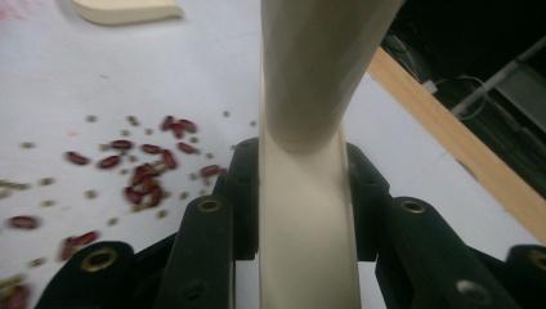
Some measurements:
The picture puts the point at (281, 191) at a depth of 0.086 m.
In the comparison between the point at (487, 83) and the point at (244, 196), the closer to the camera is the point at (244, 196).
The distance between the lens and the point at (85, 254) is 0.061 m.
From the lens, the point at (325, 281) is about 0.074 m away.
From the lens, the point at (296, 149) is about 0.093 m away.
